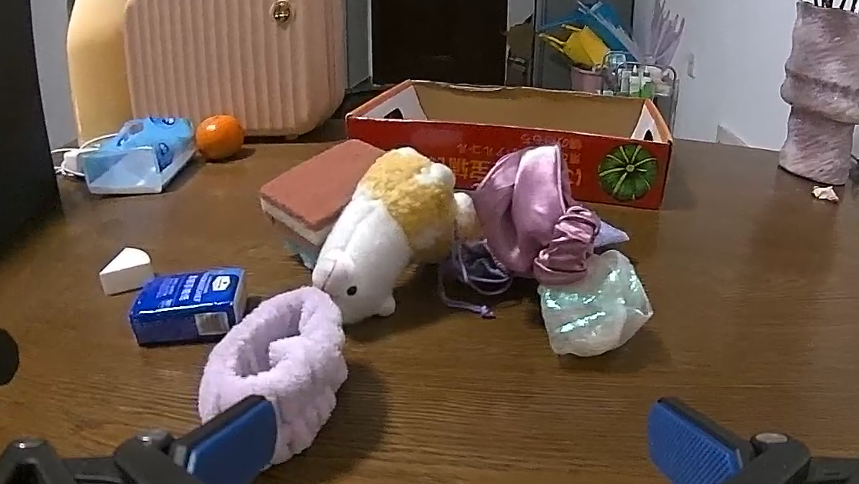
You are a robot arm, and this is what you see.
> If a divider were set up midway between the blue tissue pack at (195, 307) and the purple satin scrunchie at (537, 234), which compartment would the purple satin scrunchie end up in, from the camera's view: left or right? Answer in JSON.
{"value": "right"}
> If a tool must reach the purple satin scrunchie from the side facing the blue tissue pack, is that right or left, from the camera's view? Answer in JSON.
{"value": "left"}
